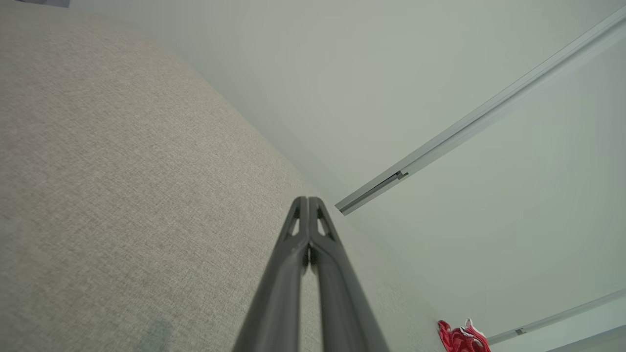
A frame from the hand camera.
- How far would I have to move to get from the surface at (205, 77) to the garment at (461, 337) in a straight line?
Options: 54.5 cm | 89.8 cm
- 89.8 cm
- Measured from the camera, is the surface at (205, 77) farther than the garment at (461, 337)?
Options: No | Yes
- Yes
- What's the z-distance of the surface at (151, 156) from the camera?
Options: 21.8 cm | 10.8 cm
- 21.8 cm
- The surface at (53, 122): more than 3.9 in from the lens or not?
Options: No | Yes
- Yes
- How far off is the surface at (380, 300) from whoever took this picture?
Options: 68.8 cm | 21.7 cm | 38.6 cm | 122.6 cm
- 38.6 cm
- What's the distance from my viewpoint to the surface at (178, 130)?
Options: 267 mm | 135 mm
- 267 mm
